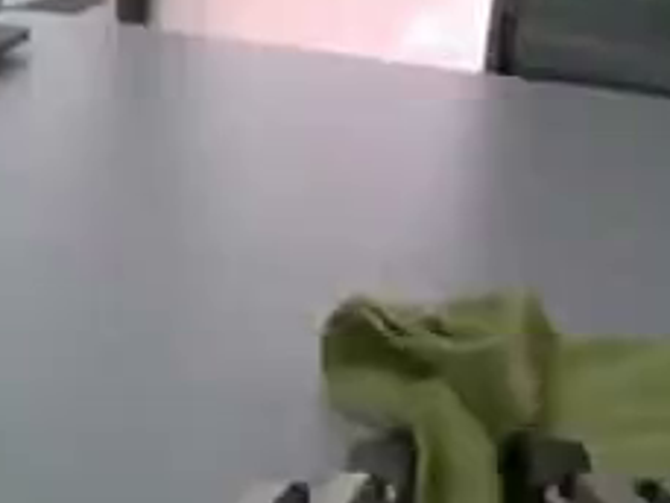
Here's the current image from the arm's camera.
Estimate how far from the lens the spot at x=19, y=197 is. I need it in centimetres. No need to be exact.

Roughly 36 cm.

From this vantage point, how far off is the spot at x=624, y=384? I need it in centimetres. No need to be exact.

Its depth is about 25 cm.

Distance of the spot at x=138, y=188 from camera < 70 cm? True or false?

true

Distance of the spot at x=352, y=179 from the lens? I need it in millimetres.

418 mm, roughly.

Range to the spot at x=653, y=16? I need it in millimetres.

Estimated at 1372 mm.

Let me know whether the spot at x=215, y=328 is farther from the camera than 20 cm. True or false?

true

